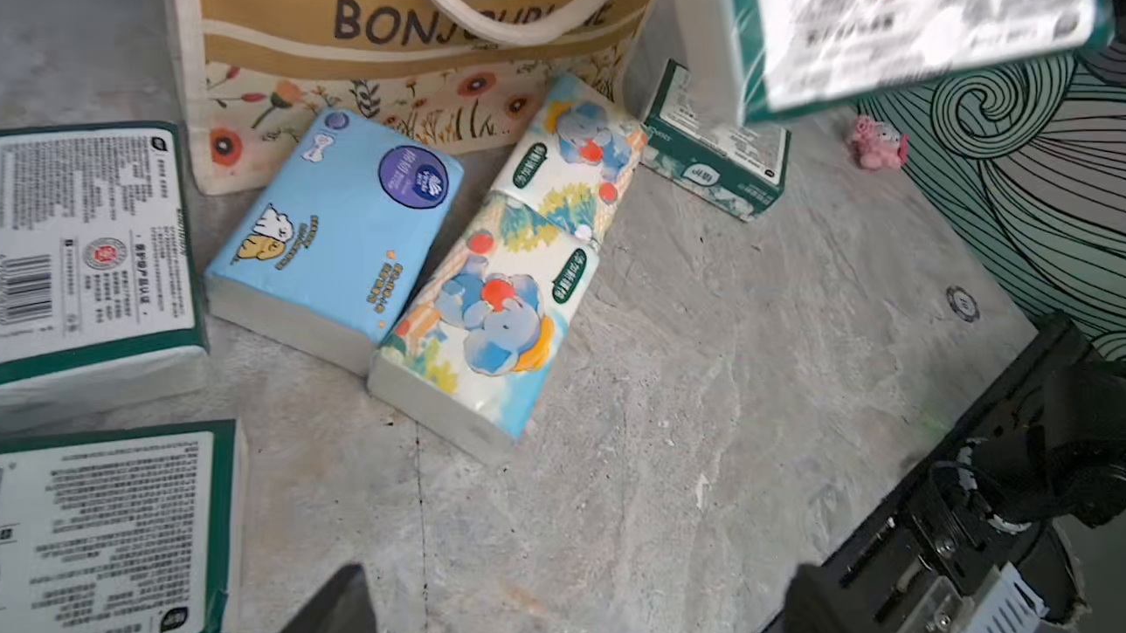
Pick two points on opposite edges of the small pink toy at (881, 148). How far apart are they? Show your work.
Physical size ≈ 7.6 cm
Endpoints: (846, 135), (907, 158)
Size in the image = √((907 - 846)² + (158 - 135)²) = 65 px
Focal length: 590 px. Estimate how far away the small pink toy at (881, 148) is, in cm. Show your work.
Distance from the camera = focal length · physical size / size in the image = 590 · 7.6 / 65 = 69.0 cm
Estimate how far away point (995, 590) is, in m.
0.449
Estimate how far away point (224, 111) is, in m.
0.348
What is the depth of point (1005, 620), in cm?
44.1
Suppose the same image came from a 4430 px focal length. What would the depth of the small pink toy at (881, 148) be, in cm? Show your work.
Distance from the camera = focal length · physical size / size in the image = 4430 · 7.6 / 65 = 518.0 cm
